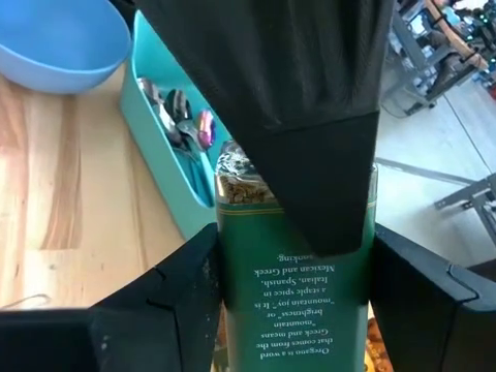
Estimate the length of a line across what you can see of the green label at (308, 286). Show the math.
Real size ≈ 3.8 cm
Edge pixels: (224, 286), (368, 286)
Size in pixels = 368 − 224 = 144 px
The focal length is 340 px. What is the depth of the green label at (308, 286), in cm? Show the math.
Depth = focal length × real size / size in pixels = 340 × 3.8 / 144 = 9.0 cm
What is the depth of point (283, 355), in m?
0.092
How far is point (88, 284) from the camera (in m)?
0.296
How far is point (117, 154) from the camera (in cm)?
37.6
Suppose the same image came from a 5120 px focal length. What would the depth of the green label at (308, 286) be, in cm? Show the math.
Depth = focal length × real size / size in pixels = 5120 × 3.8 / 144 = 135.1 cm
